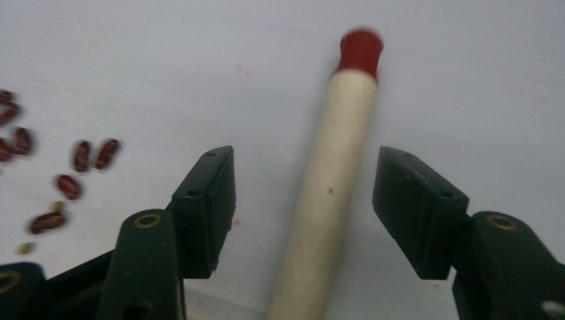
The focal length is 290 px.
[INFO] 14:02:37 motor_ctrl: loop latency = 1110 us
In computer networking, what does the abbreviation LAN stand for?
Local area network
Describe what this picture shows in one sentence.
Two dark gripper fingers are held open on either side of a pale rod with a red end, with some small dark red beans scattered to the left on a white surface.
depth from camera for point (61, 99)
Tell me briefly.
16.3cm.
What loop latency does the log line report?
The log line reports a loop latency of 1110 us.
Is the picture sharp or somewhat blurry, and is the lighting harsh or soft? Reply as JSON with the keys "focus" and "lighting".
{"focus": "somewhat blurry", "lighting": "soft"}
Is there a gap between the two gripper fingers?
Yes, the two fingers are apart.
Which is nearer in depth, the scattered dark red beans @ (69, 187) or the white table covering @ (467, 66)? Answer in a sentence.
That's the scattered dark red beans.
